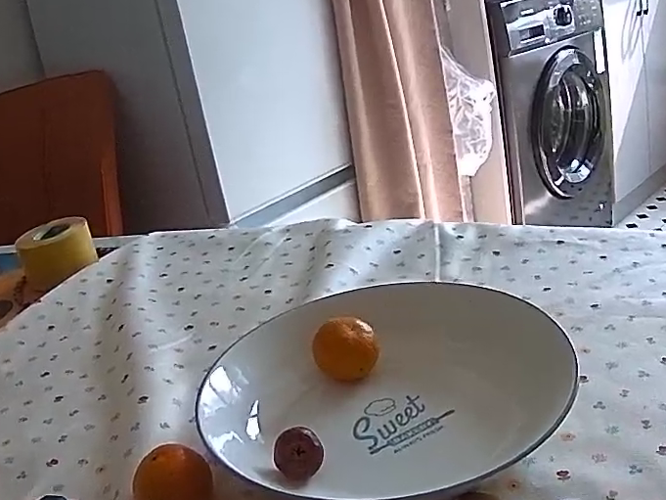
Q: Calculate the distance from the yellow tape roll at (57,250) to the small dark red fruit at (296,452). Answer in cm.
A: Around 44.1 cm, point to point.
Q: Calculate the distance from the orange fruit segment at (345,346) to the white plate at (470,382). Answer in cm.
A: Around 7.8 cm, point to point.
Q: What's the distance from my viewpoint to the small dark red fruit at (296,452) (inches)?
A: About 14.8 in.
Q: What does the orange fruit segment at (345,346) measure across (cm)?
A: 4.1 cm
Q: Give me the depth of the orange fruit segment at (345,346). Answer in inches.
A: Its depth is about 17.4 in.
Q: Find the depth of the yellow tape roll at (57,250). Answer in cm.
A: I'd estimate 70.9 cm.
